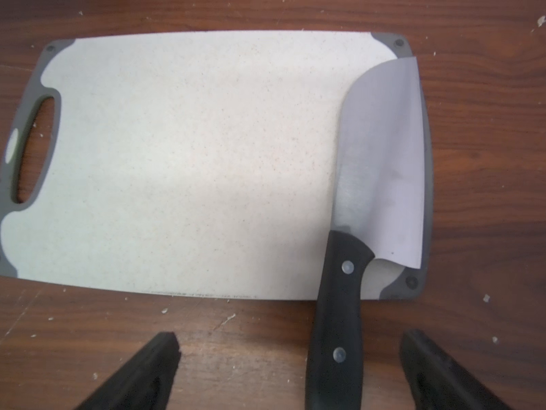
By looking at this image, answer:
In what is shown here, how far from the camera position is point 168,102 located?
21.4cm

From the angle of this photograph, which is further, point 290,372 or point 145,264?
point 145,264

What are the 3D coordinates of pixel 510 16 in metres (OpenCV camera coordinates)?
(0.220, -0.163, 0.207)

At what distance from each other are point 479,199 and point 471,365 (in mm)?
110

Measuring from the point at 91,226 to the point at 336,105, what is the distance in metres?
0.228

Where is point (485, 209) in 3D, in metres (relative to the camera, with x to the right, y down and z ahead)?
(0.162, 0.003, 0.170)

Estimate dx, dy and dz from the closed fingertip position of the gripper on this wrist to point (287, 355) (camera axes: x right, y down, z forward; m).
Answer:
(0.007, 0.048, 0.066)

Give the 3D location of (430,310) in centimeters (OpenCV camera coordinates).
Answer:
(11.2, 7.0, 15.9)

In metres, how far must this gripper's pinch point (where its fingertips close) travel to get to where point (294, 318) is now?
0.077

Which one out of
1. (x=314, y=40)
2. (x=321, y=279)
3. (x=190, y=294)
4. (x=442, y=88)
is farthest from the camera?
(x=314, y=40)

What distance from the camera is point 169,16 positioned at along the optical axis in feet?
0.793

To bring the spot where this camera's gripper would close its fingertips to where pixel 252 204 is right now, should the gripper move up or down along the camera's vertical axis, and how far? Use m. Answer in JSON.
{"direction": "up", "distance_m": 0.052}

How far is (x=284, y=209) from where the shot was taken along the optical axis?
0.181 meters

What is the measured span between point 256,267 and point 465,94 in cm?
22.2

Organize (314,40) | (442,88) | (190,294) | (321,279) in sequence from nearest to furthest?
(321,279) → (190,294) → (442,88) → (314,40)

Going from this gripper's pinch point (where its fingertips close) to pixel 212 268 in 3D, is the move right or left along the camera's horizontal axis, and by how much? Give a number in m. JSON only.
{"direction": "left", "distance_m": 0.049}

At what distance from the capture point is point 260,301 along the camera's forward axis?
17.0cm

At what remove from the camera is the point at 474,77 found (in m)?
0.196

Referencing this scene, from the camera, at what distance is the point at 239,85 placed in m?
0.212

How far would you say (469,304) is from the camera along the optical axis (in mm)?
158

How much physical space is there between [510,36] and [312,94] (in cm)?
18.8

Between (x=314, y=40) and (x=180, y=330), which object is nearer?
(x=180, y=330)

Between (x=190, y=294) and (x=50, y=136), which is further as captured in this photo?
(x=50, y=136)

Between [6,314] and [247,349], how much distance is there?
0.641 feet

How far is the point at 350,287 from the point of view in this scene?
0.473 ft

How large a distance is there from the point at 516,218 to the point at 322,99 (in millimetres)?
172

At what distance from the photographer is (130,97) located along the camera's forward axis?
22.0 cm
